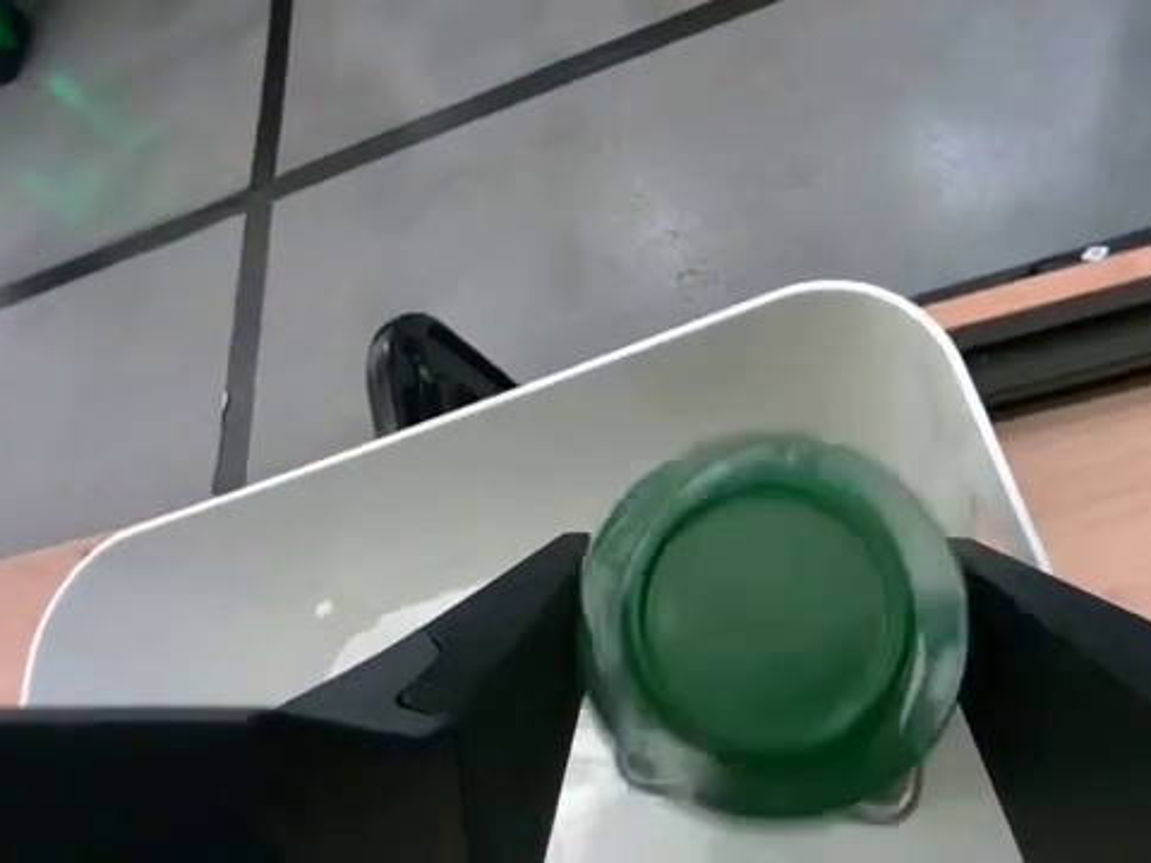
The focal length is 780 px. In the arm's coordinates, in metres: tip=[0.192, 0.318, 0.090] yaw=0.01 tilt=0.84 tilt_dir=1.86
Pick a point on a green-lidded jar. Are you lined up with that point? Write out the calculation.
Green-lidded jar: pixel (778, 598)
Spot straight below the gripper: (747, 574)
Offset right in the image ≈ 0.008 m
Offset up in the image ≈ -0.009 m
Image right, in the arm's axes = (cos(yaw), sin(yaw)) = (cos(0.01), sin(0.01)) = (1.000, 0.010)
Image up, in the arm's axes = (-sin(yaw), cos(yaw)) = (-0.010, 1.000)
Move = offset right × image right + offset up × image up = 0.008 × (1.000, 0.010) + (-0.009) × (-0.010, 1.000) = (0.008, -0.009) m
Goal = tip + move = (0.192, 0.318) + (0.008, -0.009) = (0.200, 0.309) m
Length of the move = √(0.008² + (-0.009)²) = 0.012 m
Lined up (within 0.02 m)? 0.012 < 0.02, so yes
